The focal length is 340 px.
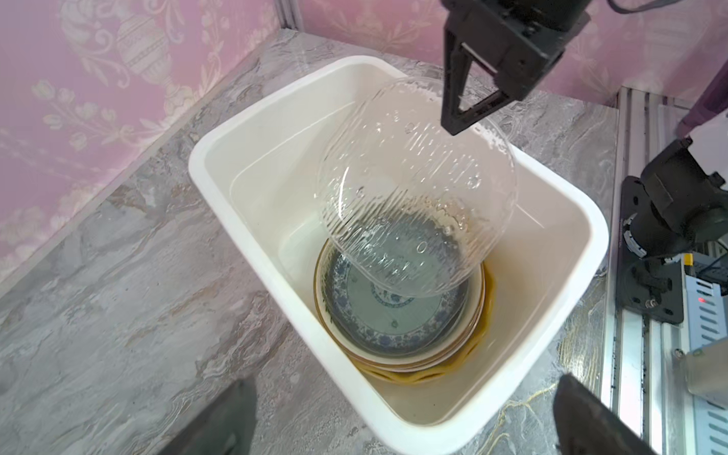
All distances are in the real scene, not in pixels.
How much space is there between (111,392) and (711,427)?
627 mm

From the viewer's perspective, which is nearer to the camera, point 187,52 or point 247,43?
point 187,52

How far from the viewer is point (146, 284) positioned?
48.4 cm

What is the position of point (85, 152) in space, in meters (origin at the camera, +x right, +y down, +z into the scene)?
(-0.408, -0.108, 0.557)

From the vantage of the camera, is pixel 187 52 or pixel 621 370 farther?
pixel 187 52

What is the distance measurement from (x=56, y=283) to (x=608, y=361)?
0.683 m

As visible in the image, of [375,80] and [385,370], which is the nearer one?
[385,370]

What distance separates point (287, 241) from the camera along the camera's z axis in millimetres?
490

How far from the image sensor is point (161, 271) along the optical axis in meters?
0.491

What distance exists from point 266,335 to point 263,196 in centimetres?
15.3

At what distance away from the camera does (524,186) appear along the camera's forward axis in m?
0.302

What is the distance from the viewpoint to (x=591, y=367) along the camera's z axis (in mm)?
363

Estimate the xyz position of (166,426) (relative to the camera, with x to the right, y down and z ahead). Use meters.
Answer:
(-0.199, 0.189, 0.397)

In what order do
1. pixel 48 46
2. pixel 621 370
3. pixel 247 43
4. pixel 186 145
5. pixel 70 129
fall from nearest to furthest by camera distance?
1. pixel 621 370
2. pixel 48 46
3. pixel 70 129
4. pixel 186 145
5. pixel 247 43

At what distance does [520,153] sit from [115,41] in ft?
1.946

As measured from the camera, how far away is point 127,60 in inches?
22.03

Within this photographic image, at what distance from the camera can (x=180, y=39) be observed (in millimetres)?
617

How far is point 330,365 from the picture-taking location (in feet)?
0.744

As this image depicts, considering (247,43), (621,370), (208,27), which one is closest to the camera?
(621,370)

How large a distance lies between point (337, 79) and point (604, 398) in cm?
43.6

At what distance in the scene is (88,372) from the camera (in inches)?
17.21

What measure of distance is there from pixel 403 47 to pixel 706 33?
0.537m

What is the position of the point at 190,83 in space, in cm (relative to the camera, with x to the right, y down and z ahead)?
(-31.8, -25.4, 66.6)
